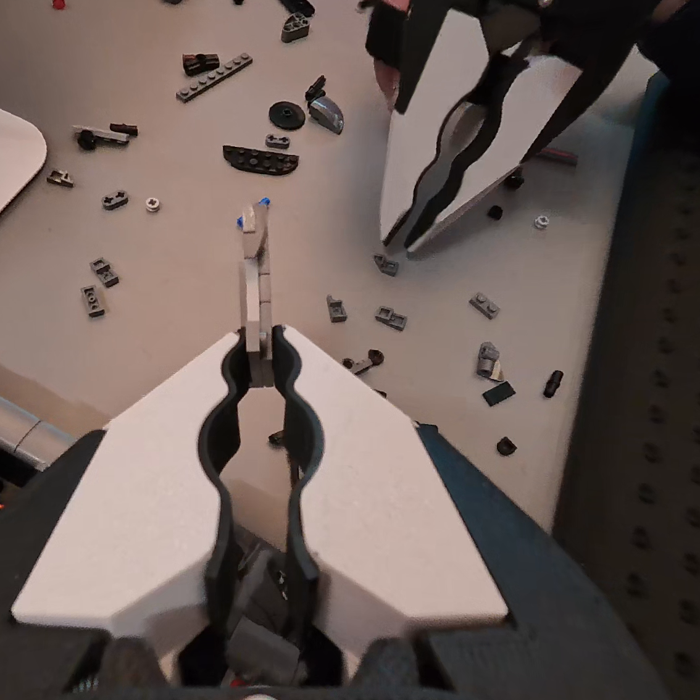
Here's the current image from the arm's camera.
Query: Next, the distance between point x=262, y=59 and point x=119, y=592. In inches, please. Just the number.
Result: 14.9
Query: Next, the distance between point x=0, y=563 and point x=418, y=598. In inches, please. Just the number.
Result: 2.3
Query: Next, the distance between point x=411, y=49 and point x=139, y=17. In inches, please. Just the number.
Result: 9.3
Query: Please report the distance between the lens and point x=411, y=49. In inches, please. Just the number.
Result: 8.9
Query: Answer this for the image: point x=139, y=17 closer to the camera than point x=0, y=563? Yes or no?
Result: No.
Query: Point x=119, y=592 — depth? In inches, please. Just the number.
Result: 2.3
Query: Distance of point x=418, y=598 from the lens? In inches, please. Just the number.
Result: 2.6
Query: How far does point x=660, y=285 lie from the point of view of this shot? In inches, please. Just the number.
Result: 12.5
